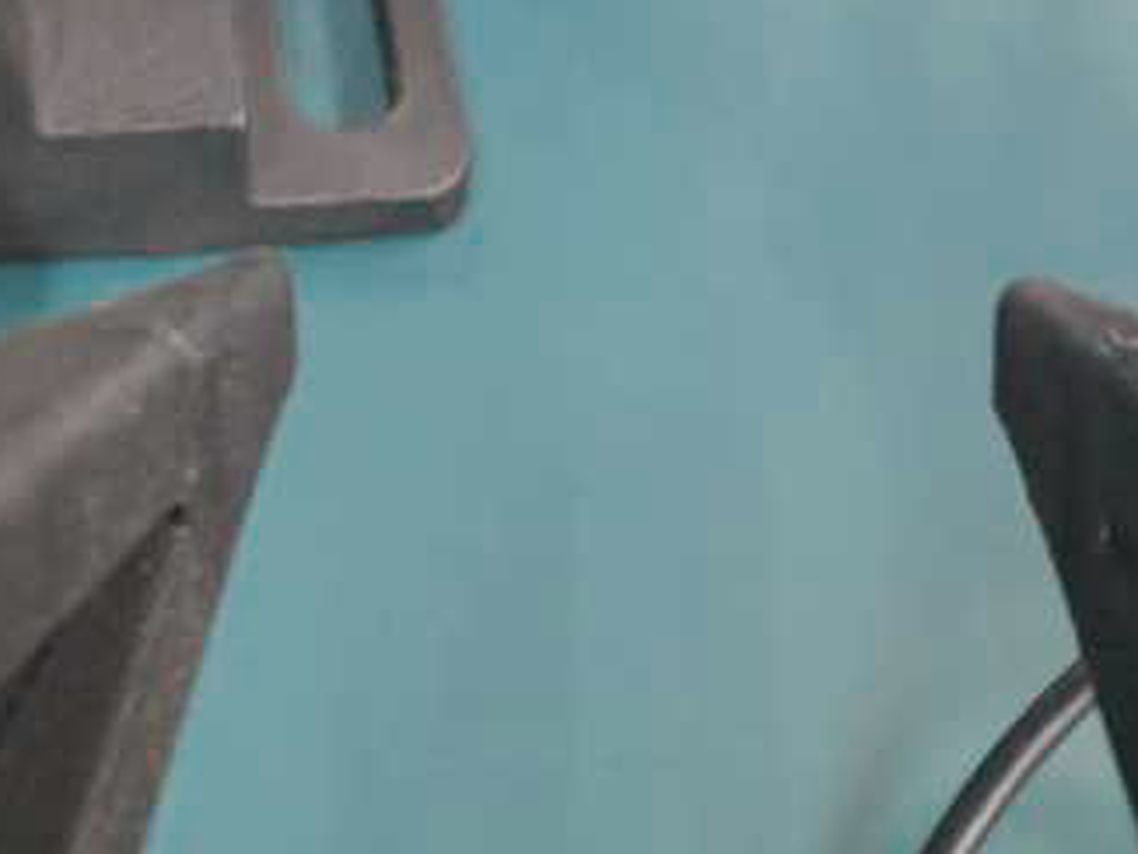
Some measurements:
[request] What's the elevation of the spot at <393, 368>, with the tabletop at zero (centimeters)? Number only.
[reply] 0.0
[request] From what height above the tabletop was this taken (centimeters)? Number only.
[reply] 26.1
